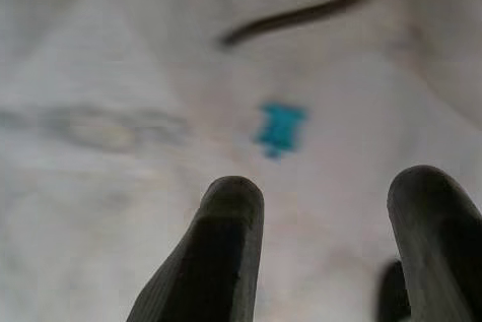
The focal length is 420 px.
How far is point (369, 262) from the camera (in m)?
0.663
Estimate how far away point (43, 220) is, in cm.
70.7
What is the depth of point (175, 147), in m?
0.695
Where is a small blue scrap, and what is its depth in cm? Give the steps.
Pixel: (284, 119)
Edge pixels: (274, 159), (285, 104)
Apparent size = √((285 − 274)² + (159 − 104)²) = 56 px
True size ≈ 9.8 cm
Distance = focal length × true size ÷ apparent size = 420 × 9.8 ÷ 56 = 73.5 cm
